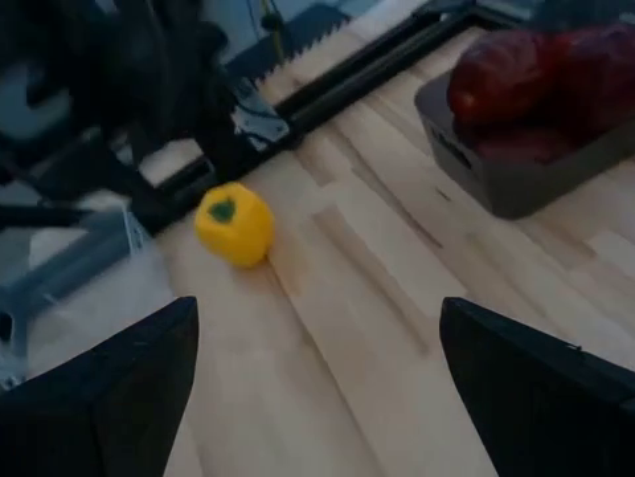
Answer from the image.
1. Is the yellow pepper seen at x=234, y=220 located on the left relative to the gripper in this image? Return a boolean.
true
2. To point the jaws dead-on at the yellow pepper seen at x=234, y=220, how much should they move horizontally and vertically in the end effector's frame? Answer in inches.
2.4 inches left, 2.9 inches down
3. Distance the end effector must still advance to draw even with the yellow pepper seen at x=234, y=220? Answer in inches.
12.3 inches
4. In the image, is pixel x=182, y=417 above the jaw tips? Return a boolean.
false
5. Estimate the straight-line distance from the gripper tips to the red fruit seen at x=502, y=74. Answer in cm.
30.7 centimeters
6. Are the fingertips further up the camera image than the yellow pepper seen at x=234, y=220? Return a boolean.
false
